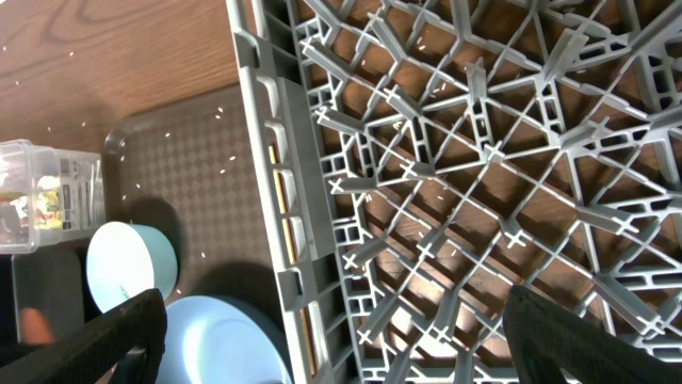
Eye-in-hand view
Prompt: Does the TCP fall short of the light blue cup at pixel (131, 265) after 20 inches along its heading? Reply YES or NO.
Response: NO

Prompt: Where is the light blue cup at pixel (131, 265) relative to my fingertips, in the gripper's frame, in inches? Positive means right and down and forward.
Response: (-10.6, 7.9, 11.4)

